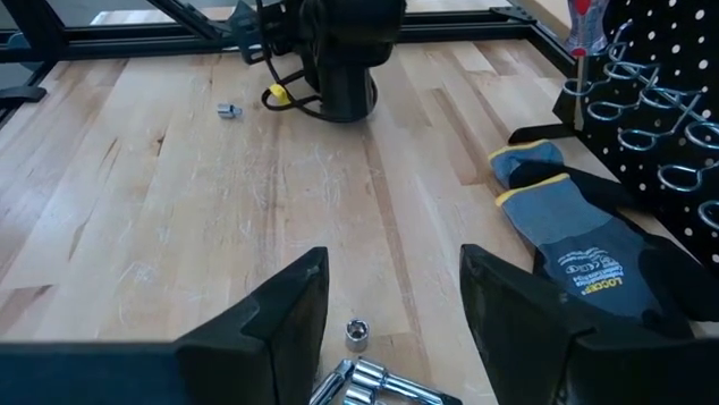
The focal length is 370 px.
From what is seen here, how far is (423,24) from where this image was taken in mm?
616

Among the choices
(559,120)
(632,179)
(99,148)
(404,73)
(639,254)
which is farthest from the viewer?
(404,73)

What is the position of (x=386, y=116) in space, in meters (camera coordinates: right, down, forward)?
(0.033, -0.105, 0.450)

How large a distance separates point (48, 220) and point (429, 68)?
0.483 m

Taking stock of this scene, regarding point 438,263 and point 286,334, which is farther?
point 438,263

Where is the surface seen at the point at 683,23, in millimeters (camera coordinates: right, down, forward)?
(245, -135, 277)

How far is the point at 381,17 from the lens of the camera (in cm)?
30.8

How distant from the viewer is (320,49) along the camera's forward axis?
0.332 metres

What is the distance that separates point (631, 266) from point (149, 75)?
59.1cm

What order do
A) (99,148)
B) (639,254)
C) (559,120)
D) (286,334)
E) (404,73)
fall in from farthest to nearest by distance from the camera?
(404,73) > (559,120) > (99,148) > (639,254) > (286,334)

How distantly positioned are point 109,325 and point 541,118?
19.29 inches

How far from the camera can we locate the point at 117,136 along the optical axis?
1.354ft

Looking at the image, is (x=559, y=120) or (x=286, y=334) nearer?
(x=286, y=334)

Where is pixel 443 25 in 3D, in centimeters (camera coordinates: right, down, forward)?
(13.9, -29.2, 60.3)

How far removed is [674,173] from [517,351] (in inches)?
12.11

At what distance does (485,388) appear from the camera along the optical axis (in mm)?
245

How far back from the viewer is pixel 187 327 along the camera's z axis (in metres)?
0.267

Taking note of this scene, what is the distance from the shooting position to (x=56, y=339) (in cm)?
25.8

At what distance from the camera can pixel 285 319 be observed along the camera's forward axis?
0.064m

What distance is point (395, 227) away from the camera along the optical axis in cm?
33.4

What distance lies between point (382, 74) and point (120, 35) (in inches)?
15.98

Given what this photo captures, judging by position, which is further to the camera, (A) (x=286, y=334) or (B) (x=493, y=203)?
(B) (x=493, y=203)

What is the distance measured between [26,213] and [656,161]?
21.81 inches
